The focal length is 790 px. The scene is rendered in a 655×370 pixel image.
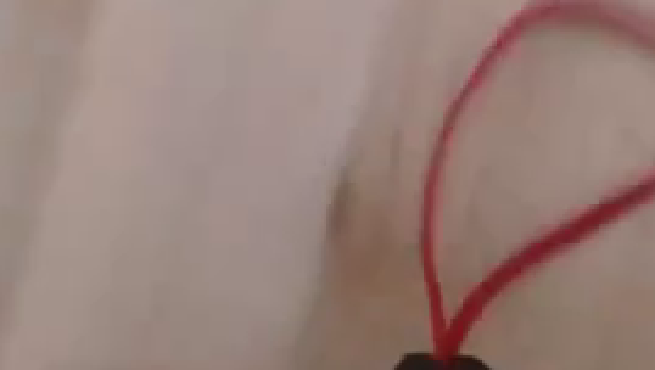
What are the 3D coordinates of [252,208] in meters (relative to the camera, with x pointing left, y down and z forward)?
(0.012, 0.004, 0.125)

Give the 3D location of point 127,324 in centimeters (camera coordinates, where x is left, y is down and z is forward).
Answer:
(3.2, 2.3, 12.6)

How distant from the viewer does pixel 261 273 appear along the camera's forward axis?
0.409 feet

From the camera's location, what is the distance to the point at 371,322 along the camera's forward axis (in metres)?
0.12

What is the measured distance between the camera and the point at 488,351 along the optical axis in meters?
0.12

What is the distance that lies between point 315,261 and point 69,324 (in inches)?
1.62

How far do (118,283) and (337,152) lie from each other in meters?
0.04

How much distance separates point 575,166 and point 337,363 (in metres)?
0.05

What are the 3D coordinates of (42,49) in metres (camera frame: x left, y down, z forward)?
(0.045, -0.021, 0.130)

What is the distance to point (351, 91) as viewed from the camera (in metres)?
0.12

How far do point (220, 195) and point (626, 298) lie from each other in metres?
0.07

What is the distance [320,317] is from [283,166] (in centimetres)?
2.4

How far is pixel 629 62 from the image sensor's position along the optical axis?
0.12 m

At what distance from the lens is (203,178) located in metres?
0.13

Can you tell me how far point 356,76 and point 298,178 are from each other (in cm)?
1.8

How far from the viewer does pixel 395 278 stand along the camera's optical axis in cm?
12.3

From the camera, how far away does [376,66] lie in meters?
0.12

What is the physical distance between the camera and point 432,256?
0.12 metres
